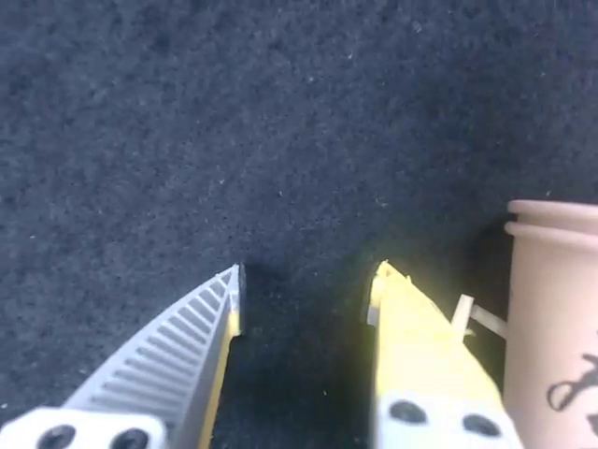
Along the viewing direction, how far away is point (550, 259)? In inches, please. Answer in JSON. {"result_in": 3.8}
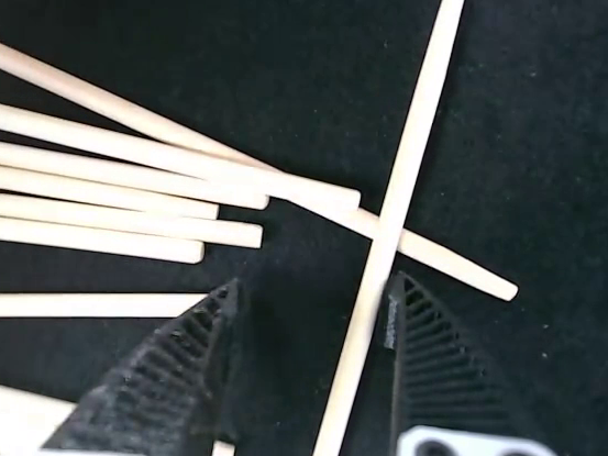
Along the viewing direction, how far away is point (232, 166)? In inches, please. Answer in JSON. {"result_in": 4.7}
